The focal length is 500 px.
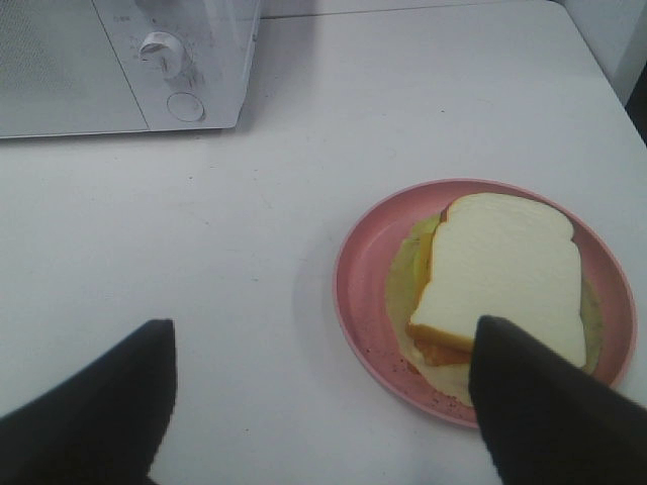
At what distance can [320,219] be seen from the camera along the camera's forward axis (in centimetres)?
46.0

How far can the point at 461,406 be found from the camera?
0.338 m

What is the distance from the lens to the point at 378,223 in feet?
1.396

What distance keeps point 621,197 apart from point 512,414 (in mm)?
424

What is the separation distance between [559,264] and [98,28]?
0.418m

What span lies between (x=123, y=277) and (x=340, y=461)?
238mm

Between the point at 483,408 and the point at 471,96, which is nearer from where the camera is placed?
the point at 483,408

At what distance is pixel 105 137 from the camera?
0.557m

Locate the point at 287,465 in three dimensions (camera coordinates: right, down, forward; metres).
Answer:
(-0.023, 0.159, 0.333)

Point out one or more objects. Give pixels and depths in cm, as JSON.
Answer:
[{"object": "round pink plate", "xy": [364, 293], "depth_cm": 40.1}, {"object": "sandwich", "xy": [505, 274], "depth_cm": 34.8}]

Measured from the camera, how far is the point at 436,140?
51.4 cm

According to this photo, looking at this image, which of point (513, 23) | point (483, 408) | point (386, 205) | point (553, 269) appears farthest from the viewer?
point (513, 23)

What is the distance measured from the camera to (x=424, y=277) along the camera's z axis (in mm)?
363

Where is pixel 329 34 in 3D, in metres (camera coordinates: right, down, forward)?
(0.007, -0.243, 0.653)

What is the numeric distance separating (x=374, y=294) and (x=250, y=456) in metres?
0.146

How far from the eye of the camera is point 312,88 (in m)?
0.584

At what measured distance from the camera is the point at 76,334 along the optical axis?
40.6 centimetres

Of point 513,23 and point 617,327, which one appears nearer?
point 617,327
